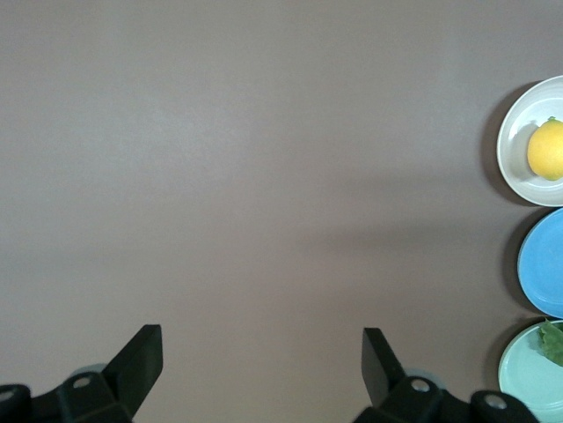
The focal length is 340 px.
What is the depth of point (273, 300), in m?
0.585
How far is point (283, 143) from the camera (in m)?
0.543
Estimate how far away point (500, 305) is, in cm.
58.5
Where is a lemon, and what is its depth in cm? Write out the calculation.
Position in the image: (546, 141)
Opposite edges: (544, 122), (544, 178)
Apparent size = 178 − 122 = 56 px
Real size ≈ 8.4 cm
Depth = focal length × real size / apparent size = 340 × 8.4 / 56 = 51.0 cm
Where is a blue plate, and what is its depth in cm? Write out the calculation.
Position in the image: (540, 259)
Opposite edges: (540, 220), (540, 309)
Apparent size = 309 − 220 = 89 px
Real size ≈ 15.4 cm
Depth = focal length × real size / apparent size = 340 × 15.4 / 89 = 58.8 cm
